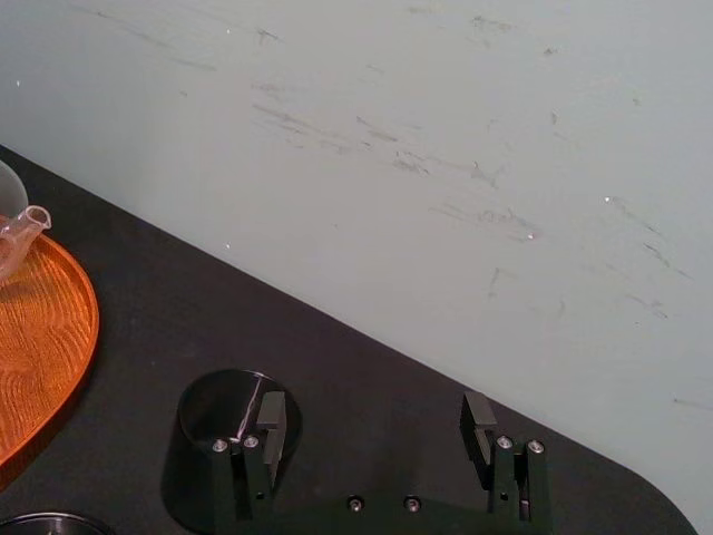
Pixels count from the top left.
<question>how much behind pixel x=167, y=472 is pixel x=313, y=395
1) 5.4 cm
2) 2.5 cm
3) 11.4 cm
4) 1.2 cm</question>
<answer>3</answer>
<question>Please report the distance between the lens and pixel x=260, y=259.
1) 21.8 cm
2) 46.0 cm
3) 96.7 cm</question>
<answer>2</answer>
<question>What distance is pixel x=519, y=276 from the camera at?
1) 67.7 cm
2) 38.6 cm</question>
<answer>2</answer>
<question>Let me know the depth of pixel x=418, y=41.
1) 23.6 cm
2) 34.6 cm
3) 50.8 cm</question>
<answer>2</answer>
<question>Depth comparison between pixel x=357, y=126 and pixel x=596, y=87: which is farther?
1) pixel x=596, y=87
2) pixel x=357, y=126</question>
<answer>2</answer>
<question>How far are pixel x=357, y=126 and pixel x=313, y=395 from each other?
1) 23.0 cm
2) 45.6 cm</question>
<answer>1</answer>
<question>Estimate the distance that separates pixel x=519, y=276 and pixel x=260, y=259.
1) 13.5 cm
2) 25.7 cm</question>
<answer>2</answer>
